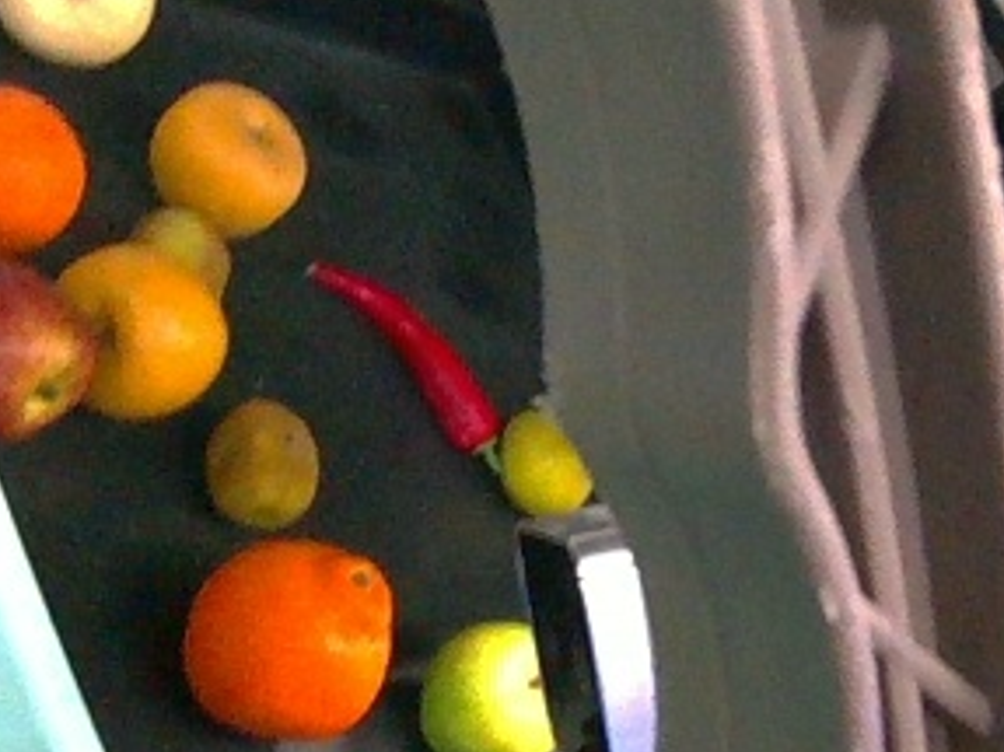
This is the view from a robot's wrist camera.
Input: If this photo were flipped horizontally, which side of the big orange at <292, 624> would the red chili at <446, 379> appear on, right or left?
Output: left
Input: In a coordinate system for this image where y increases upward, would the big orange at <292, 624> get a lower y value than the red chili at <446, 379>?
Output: yes
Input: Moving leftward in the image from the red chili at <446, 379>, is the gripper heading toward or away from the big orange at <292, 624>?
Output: toward
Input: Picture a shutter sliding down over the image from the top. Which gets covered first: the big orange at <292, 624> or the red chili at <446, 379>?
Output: the red chili
